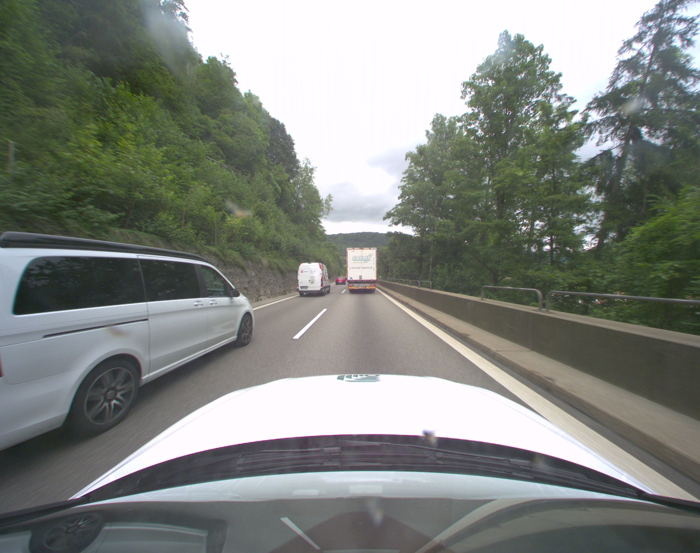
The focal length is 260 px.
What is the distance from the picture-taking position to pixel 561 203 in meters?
13.2

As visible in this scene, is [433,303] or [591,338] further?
[433,303]

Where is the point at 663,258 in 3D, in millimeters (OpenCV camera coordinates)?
(9375, -500, 7964)

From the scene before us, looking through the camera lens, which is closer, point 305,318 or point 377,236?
point 305,318

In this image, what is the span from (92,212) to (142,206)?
5.82ft

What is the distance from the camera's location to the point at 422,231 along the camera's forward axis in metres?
35.9

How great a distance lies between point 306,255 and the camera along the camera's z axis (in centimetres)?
3322

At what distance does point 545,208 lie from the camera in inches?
523

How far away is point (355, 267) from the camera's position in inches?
852

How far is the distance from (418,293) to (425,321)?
18.5ft

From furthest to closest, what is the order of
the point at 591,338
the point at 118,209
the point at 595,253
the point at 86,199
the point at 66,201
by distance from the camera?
1. the point at 595,253
2. the point at 118,209
3. the point at 86,199
4. the point at 66,201
5. the point at 591,338

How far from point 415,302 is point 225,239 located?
9984 millimetres

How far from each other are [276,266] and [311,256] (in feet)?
50.6

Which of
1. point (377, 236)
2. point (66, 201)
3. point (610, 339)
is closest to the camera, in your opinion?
point (610, 339)

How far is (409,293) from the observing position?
54.7 ft

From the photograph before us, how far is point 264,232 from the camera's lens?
19047 millimetres

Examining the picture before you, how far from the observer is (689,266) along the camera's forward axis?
713 cm

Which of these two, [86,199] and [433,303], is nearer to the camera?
[86,199]

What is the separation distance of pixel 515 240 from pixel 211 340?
15.9 metres

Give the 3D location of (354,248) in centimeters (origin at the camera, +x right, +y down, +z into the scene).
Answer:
(-3, -218, 2167)

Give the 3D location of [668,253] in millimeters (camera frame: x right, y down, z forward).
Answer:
(9253, -614, 7735)

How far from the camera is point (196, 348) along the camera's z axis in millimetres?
4143

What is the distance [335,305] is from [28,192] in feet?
34.3
